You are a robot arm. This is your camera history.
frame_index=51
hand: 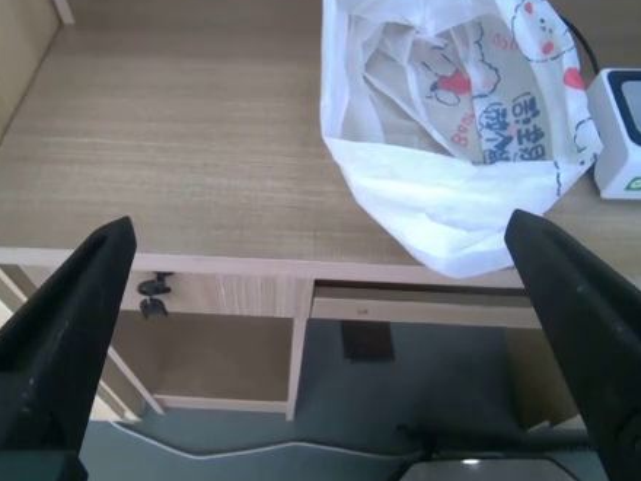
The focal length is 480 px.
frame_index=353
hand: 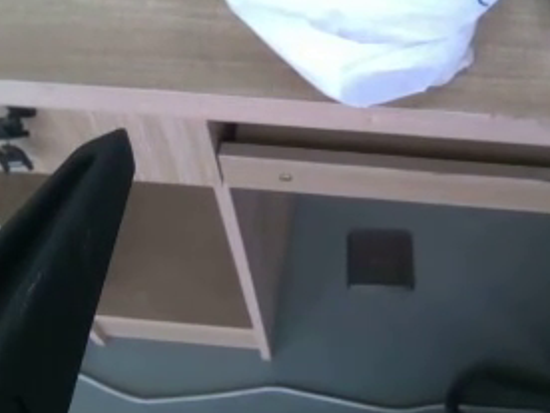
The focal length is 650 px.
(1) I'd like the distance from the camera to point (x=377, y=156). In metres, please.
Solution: Roughly 0.518 meters.
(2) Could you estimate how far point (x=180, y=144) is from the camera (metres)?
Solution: Point (x=180, y=144) sits about 0.513 meters away.
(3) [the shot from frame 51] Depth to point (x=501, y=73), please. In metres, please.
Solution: Point (x=501, y=73) sits about 0.512 meters away.
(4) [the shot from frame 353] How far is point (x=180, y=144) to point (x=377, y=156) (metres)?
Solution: I'd say 0.155 meters.
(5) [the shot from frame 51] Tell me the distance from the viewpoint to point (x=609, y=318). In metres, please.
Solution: 0.095 meters from the camera.
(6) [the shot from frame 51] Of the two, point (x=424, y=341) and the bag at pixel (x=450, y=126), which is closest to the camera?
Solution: The bag at pixel (x=450, y=126).
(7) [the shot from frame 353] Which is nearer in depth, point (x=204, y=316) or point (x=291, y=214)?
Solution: Point (x=204, y=316) is nearer.
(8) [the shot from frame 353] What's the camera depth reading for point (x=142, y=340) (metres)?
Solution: 1.071 meters, roughly.
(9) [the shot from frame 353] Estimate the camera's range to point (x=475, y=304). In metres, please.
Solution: It's about 1.055 meters away.
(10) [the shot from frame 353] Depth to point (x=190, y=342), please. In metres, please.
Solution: Approximately 1.037 meters.
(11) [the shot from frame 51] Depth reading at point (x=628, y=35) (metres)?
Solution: 0.634 meters or so.
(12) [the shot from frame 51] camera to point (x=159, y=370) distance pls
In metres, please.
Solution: It's roughly 0.879 meters from the lens.
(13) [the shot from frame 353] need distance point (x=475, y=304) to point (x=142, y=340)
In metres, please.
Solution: They're about 0.539 meters apart.
